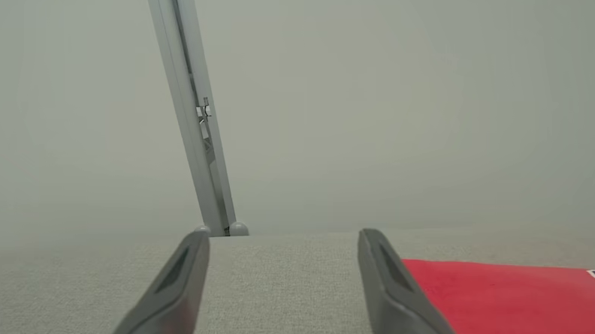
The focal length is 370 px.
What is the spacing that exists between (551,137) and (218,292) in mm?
617

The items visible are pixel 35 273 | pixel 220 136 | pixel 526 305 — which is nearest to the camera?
pixel 526 305

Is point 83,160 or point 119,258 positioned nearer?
point 119,258

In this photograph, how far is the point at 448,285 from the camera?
262 mm

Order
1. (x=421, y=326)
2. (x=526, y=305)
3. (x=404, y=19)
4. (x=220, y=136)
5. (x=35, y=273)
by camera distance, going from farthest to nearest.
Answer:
(x=220, y=136) → (x=404, y=19) → (x=35, y=273) → (x=526, y=305) → (x=421, y=326)

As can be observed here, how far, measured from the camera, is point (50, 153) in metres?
0.76

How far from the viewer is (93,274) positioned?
1.325 feet

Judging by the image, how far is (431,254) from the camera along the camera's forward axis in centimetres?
38.7

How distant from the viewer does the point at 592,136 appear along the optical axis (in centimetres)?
64.4

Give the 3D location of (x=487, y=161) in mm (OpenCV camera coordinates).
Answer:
(336, -9, 679)

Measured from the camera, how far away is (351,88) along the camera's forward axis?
66.8 centimetres

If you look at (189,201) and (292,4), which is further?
(189,201)

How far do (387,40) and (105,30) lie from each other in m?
0.49

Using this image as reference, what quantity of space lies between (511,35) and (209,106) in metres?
0.52

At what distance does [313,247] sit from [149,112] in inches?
18.30

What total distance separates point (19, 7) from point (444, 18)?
2.450 feet

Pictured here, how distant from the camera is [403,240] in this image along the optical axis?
41.9 centimetres

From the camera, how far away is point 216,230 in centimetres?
78.7

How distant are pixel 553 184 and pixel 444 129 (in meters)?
0.22

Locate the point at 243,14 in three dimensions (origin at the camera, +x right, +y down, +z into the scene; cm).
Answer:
(-9.4, -25.8, 65.3)

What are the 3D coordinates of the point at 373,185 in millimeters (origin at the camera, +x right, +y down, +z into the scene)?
(142, 35, 718)

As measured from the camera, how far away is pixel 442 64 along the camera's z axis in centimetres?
64.0

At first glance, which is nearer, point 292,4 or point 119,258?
point 119,258
